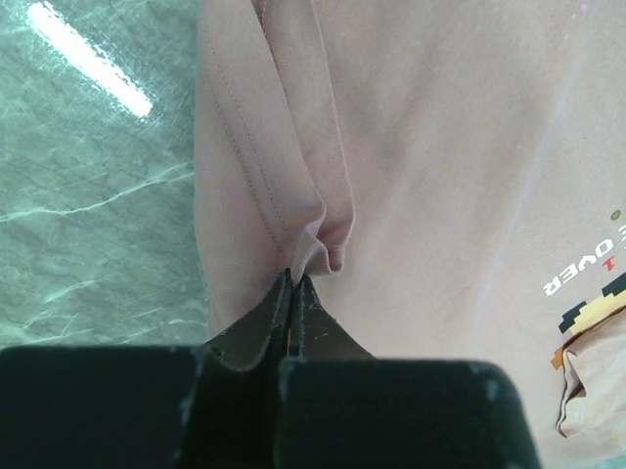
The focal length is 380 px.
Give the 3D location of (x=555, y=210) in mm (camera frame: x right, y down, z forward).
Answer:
(150, -16, 234)

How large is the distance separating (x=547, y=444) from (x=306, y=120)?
44.0 cm

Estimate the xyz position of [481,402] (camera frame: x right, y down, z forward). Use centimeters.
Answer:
(1.4, 1.4, 3.1)

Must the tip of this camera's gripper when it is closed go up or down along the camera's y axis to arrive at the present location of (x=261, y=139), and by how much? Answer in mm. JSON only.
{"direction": "up", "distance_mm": 58}

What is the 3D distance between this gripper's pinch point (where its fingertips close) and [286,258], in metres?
0.028

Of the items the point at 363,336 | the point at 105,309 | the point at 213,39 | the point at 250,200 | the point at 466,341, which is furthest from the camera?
the point at 466,341

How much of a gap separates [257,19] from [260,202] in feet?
0.239

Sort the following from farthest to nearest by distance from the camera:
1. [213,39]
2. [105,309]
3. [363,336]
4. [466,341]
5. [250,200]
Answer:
[466,341]
[363,336]
[105,309]
[250,200]
[213,39]

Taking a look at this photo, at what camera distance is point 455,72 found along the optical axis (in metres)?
0.175

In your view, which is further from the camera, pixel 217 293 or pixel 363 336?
pixel 363 336

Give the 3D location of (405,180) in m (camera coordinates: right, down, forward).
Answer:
(0.049, -0.029, 0.198)

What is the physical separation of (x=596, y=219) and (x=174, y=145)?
259mm

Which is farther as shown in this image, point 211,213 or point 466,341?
point 466,341

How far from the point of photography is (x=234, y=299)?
18.9 cm

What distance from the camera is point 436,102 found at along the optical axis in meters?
0.181

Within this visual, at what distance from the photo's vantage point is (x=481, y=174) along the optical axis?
20.7 cm

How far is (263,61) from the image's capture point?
150 mm

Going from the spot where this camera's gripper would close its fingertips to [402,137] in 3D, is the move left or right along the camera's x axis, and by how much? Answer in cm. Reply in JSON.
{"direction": "right", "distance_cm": 5.0}

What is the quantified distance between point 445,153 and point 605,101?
3.67 inches

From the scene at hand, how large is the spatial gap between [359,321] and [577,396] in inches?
10.60

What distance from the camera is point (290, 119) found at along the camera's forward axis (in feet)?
0.525

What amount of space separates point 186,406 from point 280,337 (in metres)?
0.056

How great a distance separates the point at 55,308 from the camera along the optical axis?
0.194m

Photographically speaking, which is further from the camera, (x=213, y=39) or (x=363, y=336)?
(x=363, y=336)

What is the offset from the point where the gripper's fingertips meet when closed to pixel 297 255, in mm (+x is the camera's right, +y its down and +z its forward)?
(0, -10, 5)

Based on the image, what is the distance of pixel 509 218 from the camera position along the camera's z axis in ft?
0.748

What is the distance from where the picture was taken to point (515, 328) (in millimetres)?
287
